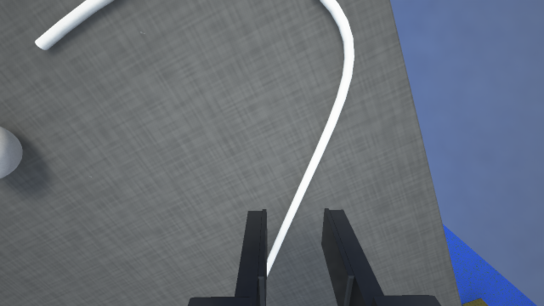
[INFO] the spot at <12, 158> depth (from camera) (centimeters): 14.8
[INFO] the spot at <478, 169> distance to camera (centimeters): 48.4
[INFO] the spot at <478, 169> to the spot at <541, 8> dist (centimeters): 31.9
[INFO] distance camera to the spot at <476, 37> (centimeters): 36.2
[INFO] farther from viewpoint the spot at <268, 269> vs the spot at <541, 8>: spot at <541, 8>
